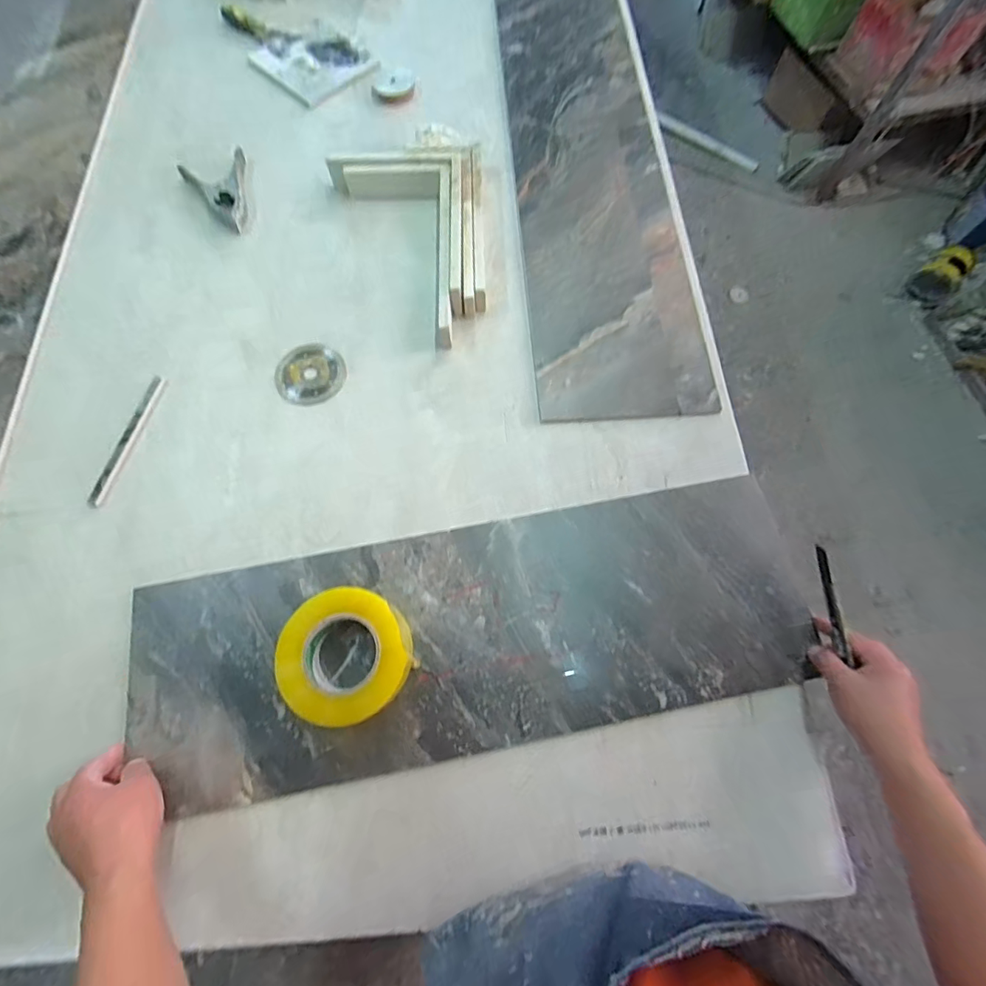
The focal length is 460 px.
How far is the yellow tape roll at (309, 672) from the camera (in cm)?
50.5
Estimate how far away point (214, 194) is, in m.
0.73
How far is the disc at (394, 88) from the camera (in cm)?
83.1
